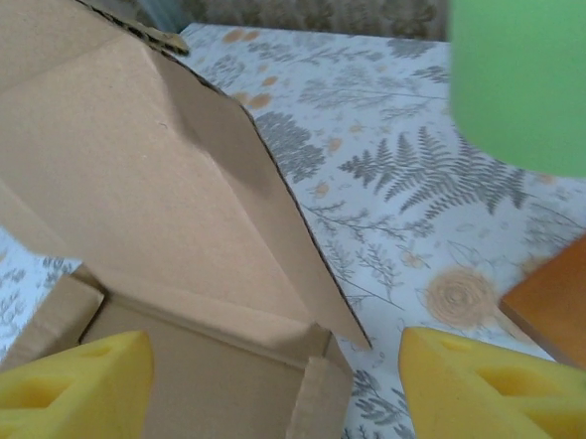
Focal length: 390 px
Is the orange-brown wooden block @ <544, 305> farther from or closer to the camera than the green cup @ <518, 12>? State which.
farther
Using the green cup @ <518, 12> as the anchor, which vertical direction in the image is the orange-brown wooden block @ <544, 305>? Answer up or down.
down
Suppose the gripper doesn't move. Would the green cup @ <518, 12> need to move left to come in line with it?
yes
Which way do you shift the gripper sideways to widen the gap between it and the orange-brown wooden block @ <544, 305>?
left
